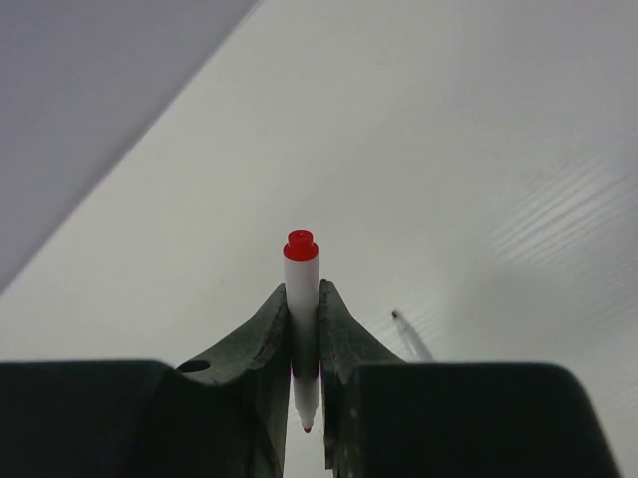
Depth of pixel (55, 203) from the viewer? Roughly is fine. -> About 44 cm from the camera.
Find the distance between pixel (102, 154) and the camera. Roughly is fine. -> Roughly 42 cm from the viewpoint.
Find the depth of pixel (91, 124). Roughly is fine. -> About 39 cm from the camera.
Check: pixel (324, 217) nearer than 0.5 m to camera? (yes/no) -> yes
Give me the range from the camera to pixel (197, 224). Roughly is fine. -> I'd say 38 cm.
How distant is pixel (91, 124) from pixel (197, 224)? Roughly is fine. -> 15 cm or so.
